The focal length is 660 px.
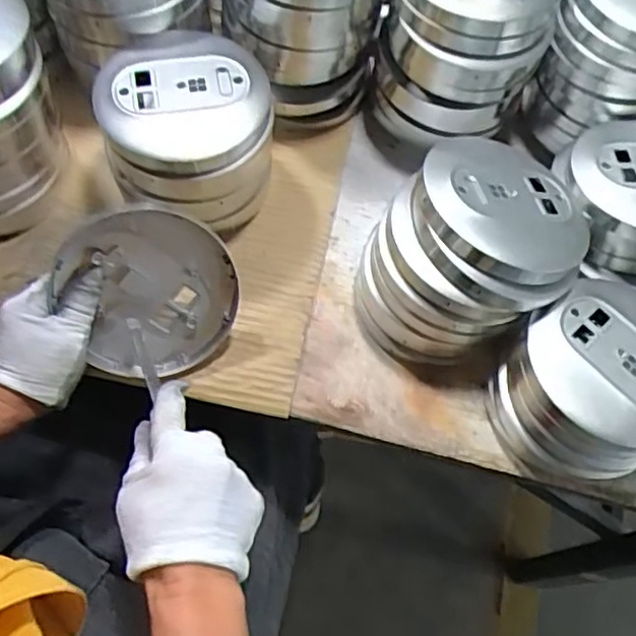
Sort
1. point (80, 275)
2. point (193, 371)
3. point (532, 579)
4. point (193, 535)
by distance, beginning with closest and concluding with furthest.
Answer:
1. point (193, 535)
2. point (80, 275)
3. point (193, 371)
4. point (532, 579)

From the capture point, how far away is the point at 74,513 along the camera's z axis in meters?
0.536

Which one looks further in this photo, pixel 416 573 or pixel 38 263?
pixel 416 573

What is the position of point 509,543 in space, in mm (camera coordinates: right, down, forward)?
(332, 390, 1152)

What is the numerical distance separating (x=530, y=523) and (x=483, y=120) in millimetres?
788

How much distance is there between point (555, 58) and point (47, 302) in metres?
0.477

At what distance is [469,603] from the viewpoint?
1.143m

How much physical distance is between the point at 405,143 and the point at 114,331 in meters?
0.334

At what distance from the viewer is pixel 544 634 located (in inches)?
44.71

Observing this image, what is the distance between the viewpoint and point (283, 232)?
23.60 inches

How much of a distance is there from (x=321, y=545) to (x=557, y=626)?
42.6 centimetres

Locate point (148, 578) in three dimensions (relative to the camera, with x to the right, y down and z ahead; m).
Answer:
(-0.099, 0.153, 0.389)

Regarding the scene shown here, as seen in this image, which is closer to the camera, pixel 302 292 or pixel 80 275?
pixel 80 275

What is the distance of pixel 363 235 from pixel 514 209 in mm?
157

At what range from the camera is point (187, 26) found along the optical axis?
555 mm

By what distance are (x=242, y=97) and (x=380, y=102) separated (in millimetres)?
168

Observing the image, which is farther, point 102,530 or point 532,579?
point 532,579

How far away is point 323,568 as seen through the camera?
45.05 inches

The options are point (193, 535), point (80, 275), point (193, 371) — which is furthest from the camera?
point (193, 371)

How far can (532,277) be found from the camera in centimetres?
46.8

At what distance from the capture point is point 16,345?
1.536 ft

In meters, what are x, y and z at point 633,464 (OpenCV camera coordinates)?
(0.232, 0.108, 0.488)

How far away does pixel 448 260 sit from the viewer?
48.9cm
